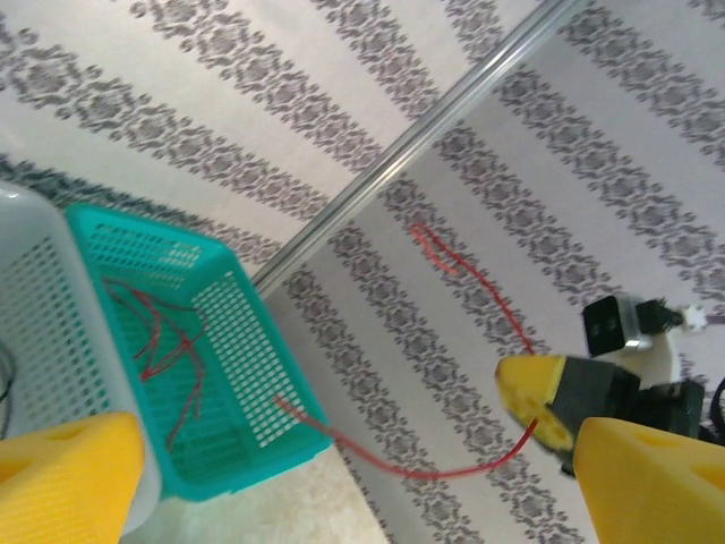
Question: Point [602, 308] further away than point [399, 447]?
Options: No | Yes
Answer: No

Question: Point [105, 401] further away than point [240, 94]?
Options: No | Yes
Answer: No

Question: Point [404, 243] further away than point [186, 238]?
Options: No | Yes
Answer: Yes

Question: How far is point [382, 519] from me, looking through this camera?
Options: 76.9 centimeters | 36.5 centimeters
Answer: 76.9 centimeters

